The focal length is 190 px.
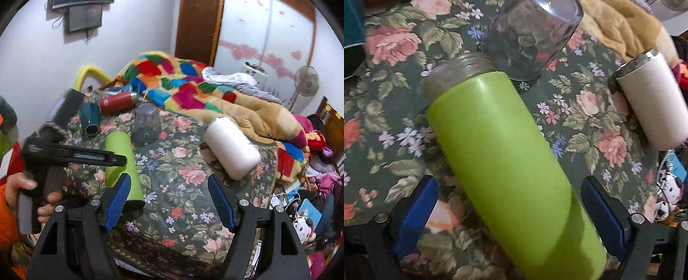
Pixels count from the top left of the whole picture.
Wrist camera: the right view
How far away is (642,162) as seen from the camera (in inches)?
9.81

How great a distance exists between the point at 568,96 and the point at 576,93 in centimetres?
1.4

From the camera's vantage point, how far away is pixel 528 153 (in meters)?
0.101

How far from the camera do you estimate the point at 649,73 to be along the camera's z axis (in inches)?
7.56

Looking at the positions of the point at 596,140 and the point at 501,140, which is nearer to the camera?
the point at 501,140

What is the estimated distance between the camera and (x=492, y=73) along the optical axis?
0.102m

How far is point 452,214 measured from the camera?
13.5 cm

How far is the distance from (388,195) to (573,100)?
0.201m

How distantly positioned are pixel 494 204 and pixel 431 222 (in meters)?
0.065

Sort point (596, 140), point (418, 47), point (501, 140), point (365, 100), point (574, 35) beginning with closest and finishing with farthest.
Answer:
point (501, 140) → point (365, 100) → point (418, 47) → point (596, 140) → point (574, 35)

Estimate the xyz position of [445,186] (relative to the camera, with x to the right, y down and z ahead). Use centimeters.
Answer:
(-5.3, 3.5, 13.7)

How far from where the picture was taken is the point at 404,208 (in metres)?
0.075

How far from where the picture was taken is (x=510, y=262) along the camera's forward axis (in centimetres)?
14.6

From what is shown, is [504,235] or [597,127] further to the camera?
[597,127]

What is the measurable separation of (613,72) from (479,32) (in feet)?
0.670

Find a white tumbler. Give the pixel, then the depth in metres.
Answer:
[654,102], 0.206 metres

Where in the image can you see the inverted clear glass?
(534, 26)

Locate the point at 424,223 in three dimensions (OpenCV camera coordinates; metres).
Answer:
(-0.047, 0.045, 0.087)

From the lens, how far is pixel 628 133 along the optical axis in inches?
9.63
